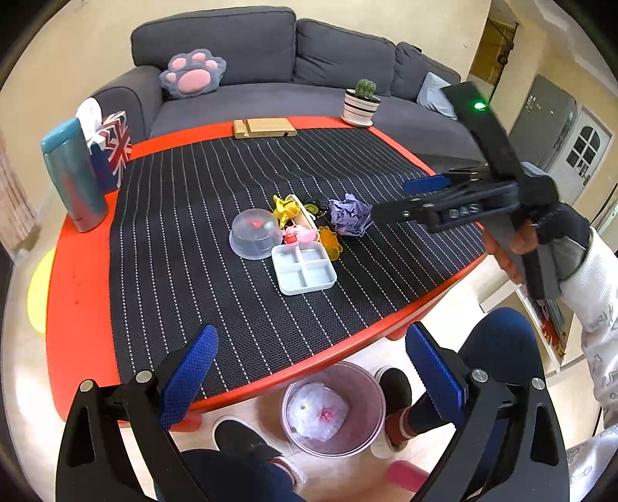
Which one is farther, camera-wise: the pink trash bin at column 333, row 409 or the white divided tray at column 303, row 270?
pink trash bin
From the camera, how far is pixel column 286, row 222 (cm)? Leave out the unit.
28.7
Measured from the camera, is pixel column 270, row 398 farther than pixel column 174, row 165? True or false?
True
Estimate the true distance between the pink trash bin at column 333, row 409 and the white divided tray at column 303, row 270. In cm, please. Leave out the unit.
48.8
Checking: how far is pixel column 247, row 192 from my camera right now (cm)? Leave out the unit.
30.3
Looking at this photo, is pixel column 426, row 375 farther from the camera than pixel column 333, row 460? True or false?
False
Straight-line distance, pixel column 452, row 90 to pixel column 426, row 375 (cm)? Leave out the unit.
18.0
